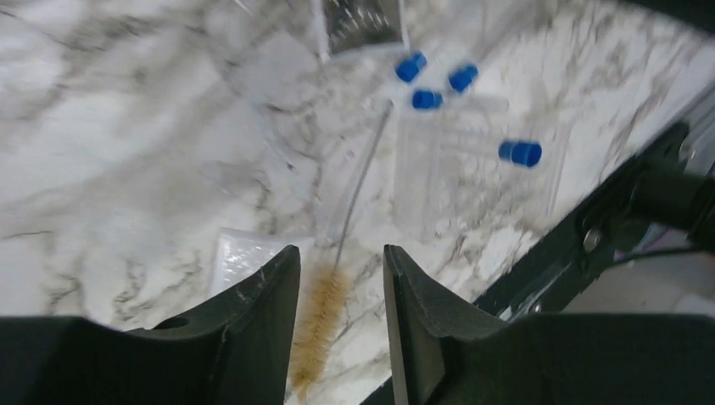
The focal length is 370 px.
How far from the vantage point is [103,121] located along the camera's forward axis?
167 mm

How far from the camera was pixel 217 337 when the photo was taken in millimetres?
65

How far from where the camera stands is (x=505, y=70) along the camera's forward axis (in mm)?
273

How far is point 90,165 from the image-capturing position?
16.9 centimetres

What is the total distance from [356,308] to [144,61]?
0.665 feet

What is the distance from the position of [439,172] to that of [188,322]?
0.736 feet

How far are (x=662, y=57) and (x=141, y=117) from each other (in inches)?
18.52

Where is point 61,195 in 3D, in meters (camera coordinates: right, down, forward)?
(-0.135, -0.003, 0.167)

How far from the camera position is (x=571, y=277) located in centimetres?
41.0

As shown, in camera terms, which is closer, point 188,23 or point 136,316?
point 188,23

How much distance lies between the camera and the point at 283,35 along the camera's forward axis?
192 mm

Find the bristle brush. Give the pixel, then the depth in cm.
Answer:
(320,317), 25.8 cm

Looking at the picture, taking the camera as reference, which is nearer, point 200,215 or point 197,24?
point 197,24

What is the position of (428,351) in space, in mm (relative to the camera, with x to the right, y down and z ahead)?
(14, 29, 70)

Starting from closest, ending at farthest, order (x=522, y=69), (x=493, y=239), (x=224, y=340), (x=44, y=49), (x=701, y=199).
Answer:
(x=224, y=340)
(x=44, y=49)
(x=522, y=69)
(x=493, y=239)
(x=701, y=199)

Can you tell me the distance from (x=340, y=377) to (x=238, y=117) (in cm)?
21.1

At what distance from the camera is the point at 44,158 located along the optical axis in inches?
6.32

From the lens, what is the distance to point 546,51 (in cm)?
28.8
